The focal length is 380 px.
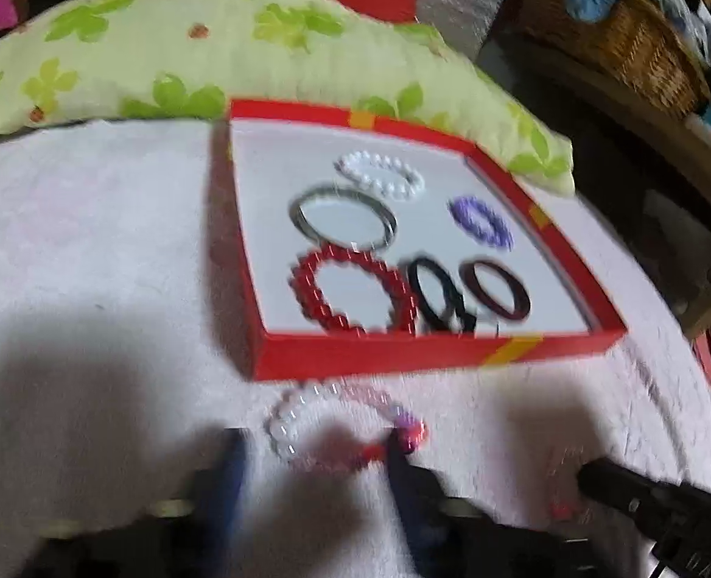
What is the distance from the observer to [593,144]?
0.878m

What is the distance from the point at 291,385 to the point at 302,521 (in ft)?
0.179

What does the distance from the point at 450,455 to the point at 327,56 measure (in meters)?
0.355

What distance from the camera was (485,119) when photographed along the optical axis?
1.304 ft

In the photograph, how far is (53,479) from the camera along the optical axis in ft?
0.279

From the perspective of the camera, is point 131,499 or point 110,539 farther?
point 131,499

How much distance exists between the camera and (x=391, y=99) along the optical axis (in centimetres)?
35.3

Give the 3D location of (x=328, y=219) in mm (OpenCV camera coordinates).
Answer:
(-16, -42, 224)

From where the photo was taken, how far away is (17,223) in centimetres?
15.6

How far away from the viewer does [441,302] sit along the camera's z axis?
0.202 m

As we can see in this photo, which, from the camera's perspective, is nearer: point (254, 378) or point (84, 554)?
point (84, 554)

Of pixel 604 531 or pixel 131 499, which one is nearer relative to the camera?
pixel 131 499

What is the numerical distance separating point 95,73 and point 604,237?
661mm

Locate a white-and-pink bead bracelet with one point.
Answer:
[343,421]

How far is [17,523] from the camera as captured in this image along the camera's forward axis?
67mm

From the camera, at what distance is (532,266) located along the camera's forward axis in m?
0.278

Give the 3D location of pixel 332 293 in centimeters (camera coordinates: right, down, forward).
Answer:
(-1.1, 0.2, 18.0)

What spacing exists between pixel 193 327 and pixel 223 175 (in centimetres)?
13.6
